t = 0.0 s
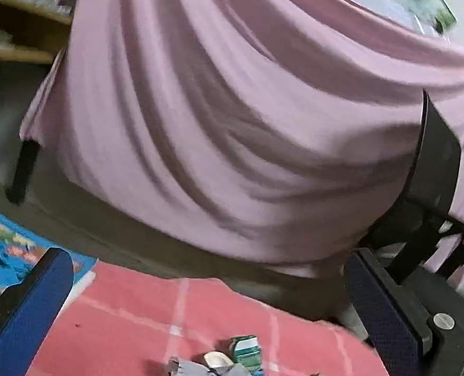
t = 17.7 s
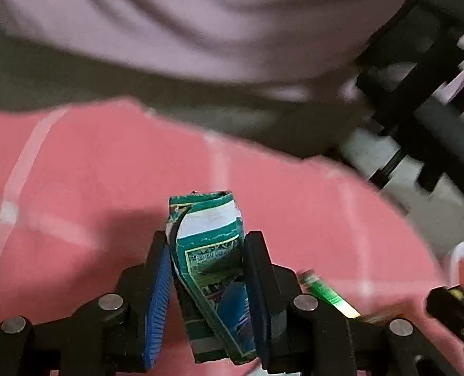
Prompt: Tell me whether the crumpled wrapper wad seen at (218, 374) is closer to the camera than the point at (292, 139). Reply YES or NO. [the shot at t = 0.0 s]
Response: YES

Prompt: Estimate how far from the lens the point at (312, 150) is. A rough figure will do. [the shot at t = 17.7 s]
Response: The camera is 120 centimeters from the point at (312, 150).

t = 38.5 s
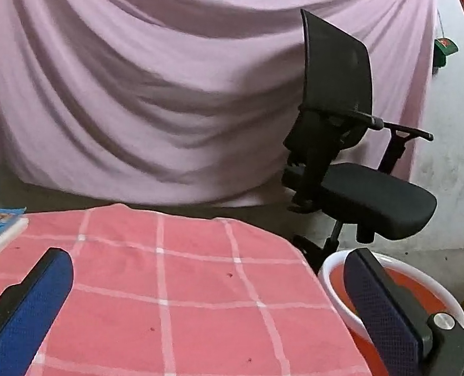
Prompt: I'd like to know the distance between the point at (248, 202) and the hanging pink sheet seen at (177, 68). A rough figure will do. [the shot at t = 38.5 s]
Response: The distance is about 57 centimeters.

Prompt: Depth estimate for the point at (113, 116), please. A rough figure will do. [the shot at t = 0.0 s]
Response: 89 centimeters, roughly.

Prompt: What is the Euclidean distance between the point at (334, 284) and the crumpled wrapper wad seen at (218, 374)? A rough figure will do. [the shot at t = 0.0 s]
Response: Best guess: 112 centimeters.

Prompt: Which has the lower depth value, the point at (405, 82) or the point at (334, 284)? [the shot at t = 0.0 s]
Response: the point at (405, 82)

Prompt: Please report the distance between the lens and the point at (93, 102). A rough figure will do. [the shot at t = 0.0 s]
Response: 85 centimeters or so.

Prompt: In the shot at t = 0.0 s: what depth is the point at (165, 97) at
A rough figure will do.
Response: Close to 89 centimeters.

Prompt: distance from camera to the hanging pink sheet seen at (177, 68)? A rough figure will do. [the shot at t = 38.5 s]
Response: Looks like 101 centimeters.

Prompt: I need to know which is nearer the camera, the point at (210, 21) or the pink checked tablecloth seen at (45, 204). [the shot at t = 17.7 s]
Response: The pink checked tablecloth seen at (45, 204) is closer to the camera.

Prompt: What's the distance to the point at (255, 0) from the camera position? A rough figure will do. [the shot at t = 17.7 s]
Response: The depth is 73 centimeters.

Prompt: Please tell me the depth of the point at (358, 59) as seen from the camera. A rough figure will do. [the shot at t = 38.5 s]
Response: About 109 centimeters.

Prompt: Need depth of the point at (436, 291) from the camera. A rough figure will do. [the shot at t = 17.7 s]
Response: It's about 16 centimeters away.

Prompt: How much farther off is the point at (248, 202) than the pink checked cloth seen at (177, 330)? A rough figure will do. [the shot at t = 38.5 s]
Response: I'd say 98 centimeters.

